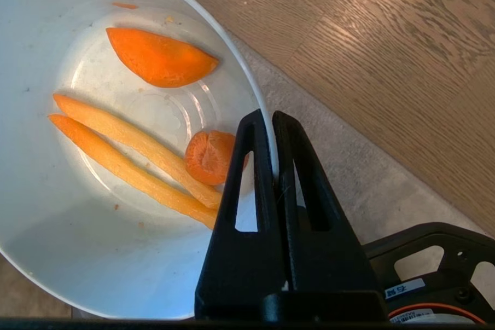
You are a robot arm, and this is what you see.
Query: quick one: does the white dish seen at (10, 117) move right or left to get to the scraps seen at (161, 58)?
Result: right
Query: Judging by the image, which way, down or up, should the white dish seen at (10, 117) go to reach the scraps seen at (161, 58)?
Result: up
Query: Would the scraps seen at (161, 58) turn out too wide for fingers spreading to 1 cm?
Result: yep
